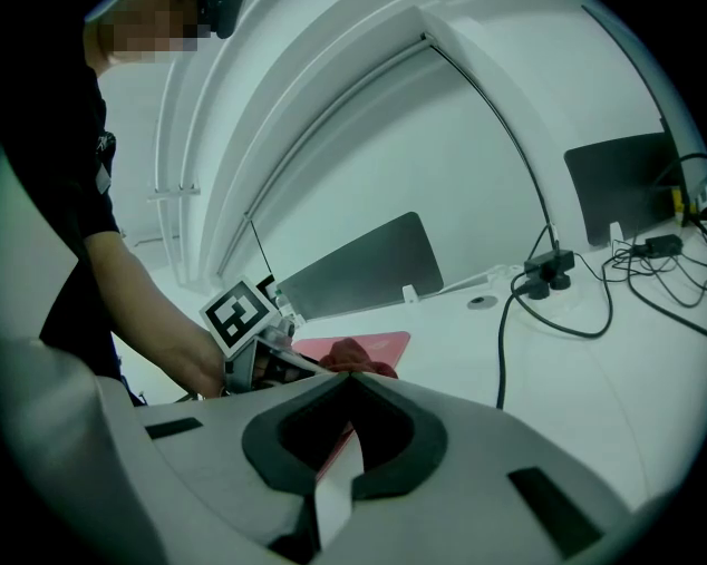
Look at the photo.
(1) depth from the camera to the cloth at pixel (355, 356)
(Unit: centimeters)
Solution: 19.5 cm
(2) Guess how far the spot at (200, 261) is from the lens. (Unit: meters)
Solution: 2.078 m
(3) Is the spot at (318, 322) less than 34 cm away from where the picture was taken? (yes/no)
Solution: No
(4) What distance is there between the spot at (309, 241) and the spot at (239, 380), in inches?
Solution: 40.5 in
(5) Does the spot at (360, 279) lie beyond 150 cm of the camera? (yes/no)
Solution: No
